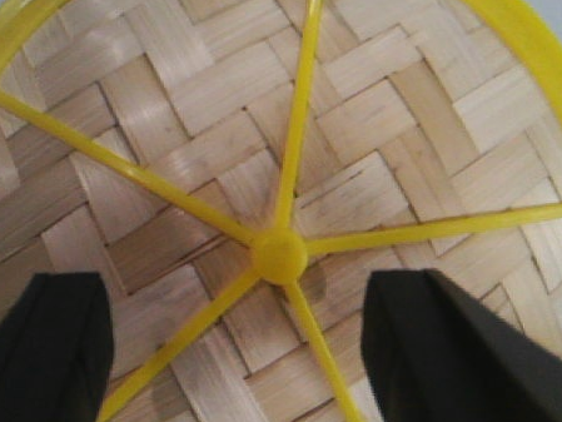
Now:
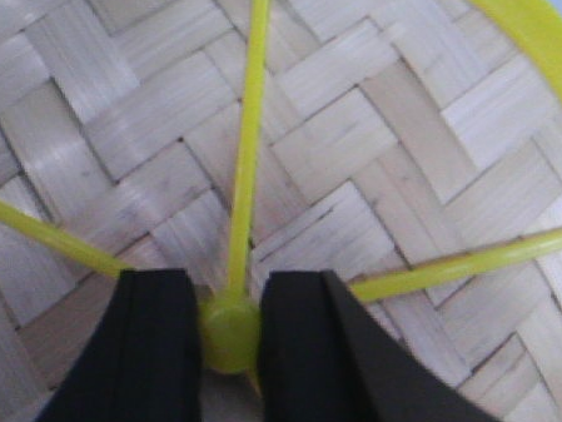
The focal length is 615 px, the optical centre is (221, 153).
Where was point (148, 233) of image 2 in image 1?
[214, 179]
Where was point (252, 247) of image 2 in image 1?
[296, 196]
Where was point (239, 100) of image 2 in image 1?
[293, 81]
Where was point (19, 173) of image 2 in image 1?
[115, 125]
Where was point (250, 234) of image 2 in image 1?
[295, 186]
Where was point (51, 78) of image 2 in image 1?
[144, 53]
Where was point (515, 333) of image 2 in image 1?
[500, 284]
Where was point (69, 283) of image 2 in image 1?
[150, 212]
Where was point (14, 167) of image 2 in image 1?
[111, 120]
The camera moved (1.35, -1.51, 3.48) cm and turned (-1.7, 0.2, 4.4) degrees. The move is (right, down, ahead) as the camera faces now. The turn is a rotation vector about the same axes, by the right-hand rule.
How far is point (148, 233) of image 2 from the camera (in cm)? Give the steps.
Same point in image 1: (214, 179)
Lens distortion: small
Corrected for the turn = (214, 179) rotated by (1.7, -0.2, -4.4) degrees = (213, 161)
Disparity in y = 161 − 233 = -72 px
Pixels from centre = 161 − 153 = 8 px
Depth = (focal length × move down − pixels from centre × move ahead) / disparity = (615 × (-1.51) − 8 × 3.48) / (-72) = (-928.65 − 27.84) / (-72) = -956.49 / (-72) = 13.3 cm
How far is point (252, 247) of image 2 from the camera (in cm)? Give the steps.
Same point in image 1: (296, 196)
Lens distortion: small
Corrected for the turn = (296, 196) rotated by (1.7, -0.2, -4.4) degrees = (296, 172)
Disparity in y = 172 − 247 = -75 px
Pixels from centre = 172 − 153 = 19 px
Depth = (focal length × move down − pixels from centre × move ahead) / disparity = (615 × (-1.51) − 19 × 3.48) / (-75) = (-928.65 − 66.12) / (-75) = -994.77 / (-75) = 13.3 cm
